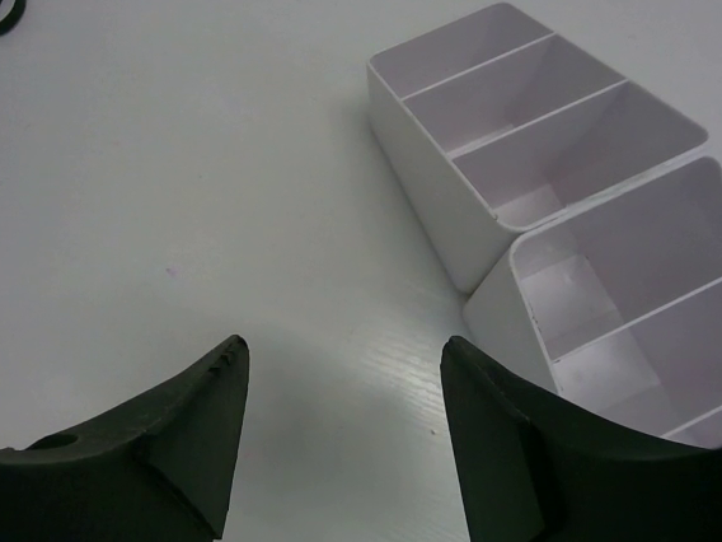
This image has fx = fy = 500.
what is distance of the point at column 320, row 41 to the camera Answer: 37.4 centimetres.
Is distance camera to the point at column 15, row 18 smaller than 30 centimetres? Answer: No.
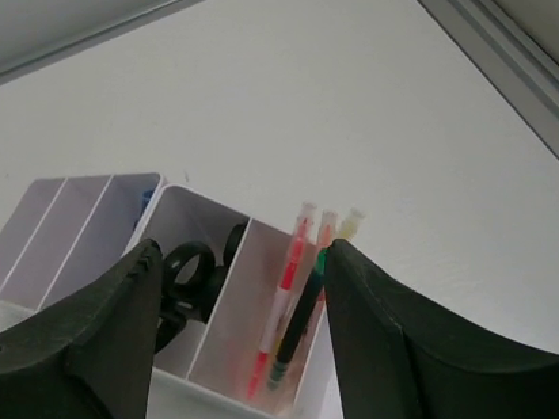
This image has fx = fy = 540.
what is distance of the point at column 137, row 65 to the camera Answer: 53.4 centimetres.
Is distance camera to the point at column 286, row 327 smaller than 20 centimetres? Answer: No.
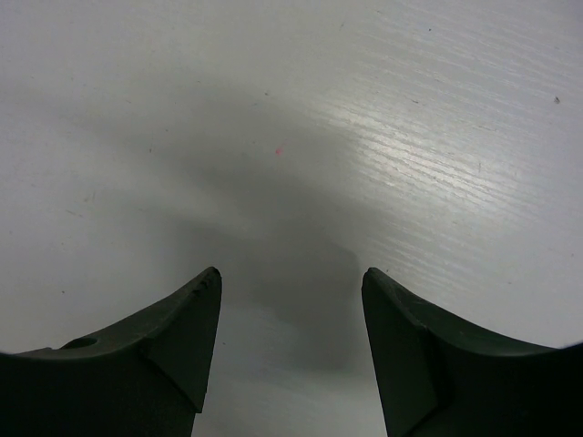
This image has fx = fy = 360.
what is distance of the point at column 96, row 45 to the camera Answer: 15.3 centimetres.
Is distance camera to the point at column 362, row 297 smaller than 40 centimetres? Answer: Yes.
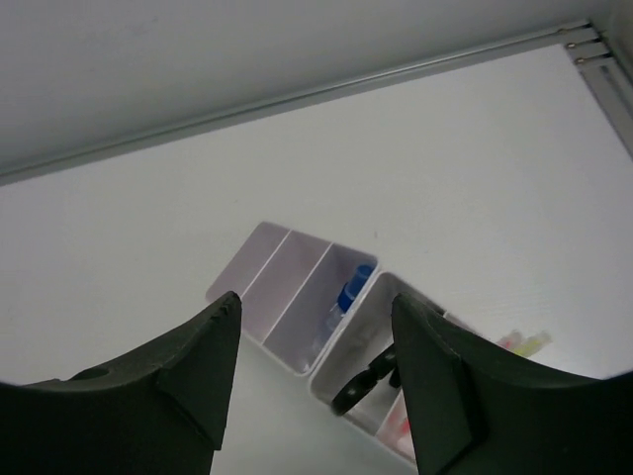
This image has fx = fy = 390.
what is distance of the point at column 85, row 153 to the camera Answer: 62.6 centimetres.
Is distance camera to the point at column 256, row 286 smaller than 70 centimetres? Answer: Yes.
